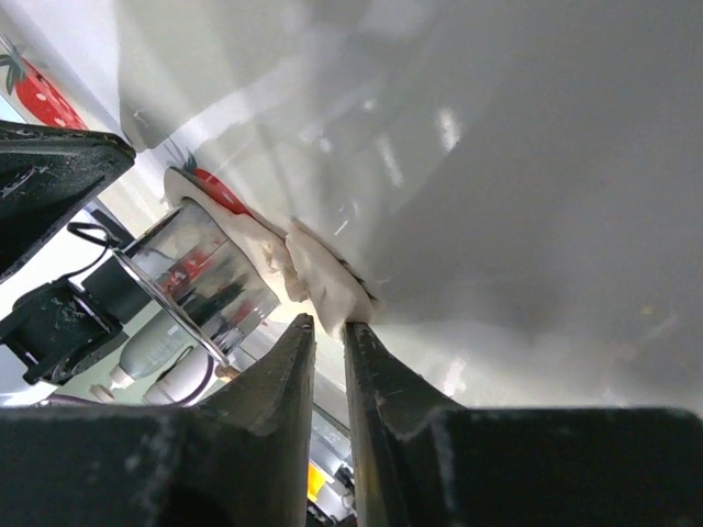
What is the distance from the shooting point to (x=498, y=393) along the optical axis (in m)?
0.113

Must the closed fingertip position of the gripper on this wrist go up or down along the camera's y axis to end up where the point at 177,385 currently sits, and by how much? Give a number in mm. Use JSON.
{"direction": "down", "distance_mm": 217}

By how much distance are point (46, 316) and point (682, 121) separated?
0.499 meters

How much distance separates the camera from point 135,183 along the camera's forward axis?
0.236 metres

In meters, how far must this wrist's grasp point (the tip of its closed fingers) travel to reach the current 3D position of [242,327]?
0.039

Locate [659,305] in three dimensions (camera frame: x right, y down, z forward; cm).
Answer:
(3.7, 0.5, 5.8)

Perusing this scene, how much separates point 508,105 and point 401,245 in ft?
0.146

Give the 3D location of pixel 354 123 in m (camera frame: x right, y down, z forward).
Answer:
(0.000, -0.022, 0.074)

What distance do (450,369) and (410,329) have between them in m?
0.015

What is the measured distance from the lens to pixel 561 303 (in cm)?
7.1

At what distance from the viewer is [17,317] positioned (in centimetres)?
41.8

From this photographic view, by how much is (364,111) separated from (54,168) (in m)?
0.158

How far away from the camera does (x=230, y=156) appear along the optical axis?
12.2cm

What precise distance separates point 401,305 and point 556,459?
0.082 meters

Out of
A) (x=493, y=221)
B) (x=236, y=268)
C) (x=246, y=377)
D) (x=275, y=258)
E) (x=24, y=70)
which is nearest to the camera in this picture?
(x=493, y=221)

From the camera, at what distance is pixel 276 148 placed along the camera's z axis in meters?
0.100

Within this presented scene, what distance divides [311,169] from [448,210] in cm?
3.4

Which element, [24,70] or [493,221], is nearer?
[493,221]

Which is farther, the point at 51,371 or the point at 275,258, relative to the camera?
the point at 51,371

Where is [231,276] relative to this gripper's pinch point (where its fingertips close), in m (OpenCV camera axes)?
(-0.035, -0.013, 0.014)

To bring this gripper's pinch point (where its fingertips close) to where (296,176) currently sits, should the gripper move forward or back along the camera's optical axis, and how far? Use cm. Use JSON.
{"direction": "back", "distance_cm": 4.5}

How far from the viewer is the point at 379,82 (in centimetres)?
6.3

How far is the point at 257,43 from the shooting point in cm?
7.7

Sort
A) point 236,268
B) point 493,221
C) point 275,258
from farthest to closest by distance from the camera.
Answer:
point 236,268 > point 275,258 > point 493,221

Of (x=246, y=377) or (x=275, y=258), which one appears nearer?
(x=246, y=377)

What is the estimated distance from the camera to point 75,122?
22.5cm

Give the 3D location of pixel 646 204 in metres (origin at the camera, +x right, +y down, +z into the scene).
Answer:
(0.030, -0.006, 0.049)
